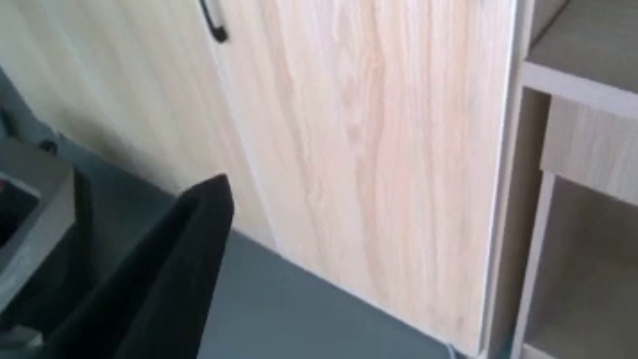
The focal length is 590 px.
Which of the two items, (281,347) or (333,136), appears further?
(281,347)

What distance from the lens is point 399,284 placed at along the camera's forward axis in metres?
0.972

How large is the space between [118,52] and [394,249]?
55.0 centimetres

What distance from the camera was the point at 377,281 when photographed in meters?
1.005

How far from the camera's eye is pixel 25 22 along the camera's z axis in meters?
1.160

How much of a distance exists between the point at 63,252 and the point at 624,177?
958 mm

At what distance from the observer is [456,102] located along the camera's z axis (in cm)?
63.1

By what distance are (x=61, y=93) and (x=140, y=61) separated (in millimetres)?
380

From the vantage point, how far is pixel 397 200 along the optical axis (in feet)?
2.664

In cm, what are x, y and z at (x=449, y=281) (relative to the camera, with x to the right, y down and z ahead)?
(20.0, 15.7, 87.1)

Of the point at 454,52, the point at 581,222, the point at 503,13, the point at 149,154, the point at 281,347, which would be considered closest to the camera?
the point at 503,13

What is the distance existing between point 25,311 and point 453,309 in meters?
0.733

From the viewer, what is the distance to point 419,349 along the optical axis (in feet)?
3.537

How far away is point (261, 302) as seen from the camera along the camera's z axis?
120.4 cm

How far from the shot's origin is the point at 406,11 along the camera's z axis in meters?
0.595

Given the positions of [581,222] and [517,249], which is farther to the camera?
[581,222]

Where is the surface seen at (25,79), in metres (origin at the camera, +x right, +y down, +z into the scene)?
(-0.619, -0.210, 1.360)

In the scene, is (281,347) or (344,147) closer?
(344,147)

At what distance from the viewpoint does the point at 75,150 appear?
1.589 meters

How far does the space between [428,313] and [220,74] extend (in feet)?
1.662

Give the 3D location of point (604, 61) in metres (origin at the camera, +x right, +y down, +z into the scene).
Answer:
(0.268, -0.110, 0.530)

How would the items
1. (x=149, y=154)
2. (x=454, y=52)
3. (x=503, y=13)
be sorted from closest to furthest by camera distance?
(x=503, y=13)
(x=454, y=52)
(x=149, y=154)

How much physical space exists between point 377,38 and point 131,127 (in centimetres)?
69.6
